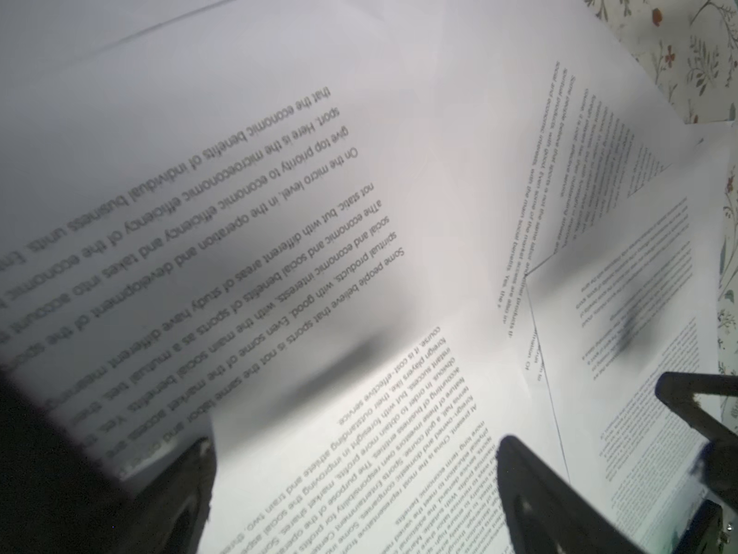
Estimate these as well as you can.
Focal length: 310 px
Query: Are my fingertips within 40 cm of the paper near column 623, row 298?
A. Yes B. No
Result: A
